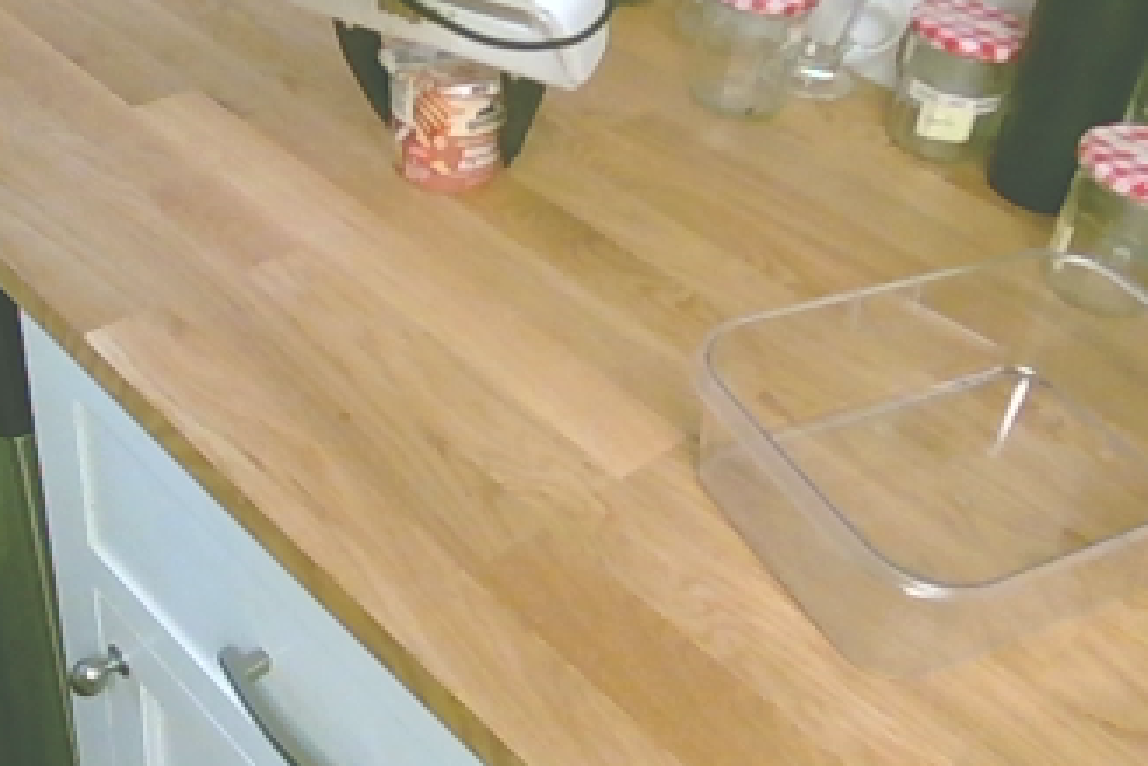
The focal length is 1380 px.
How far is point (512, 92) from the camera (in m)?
0.789
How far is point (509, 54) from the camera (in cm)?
75.2
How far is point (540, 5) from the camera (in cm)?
69.9
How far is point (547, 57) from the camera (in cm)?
73.9
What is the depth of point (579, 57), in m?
0.727
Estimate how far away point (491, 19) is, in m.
0.737
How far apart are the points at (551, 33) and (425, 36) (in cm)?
8.9
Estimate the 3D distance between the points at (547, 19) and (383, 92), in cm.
17.3
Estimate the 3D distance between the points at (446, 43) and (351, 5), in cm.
6.1
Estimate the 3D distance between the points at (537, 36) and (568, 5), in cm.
3.3
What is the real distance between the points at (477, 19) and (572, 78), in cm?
6.0
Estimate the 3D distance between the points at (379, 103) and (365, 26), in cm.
6.6
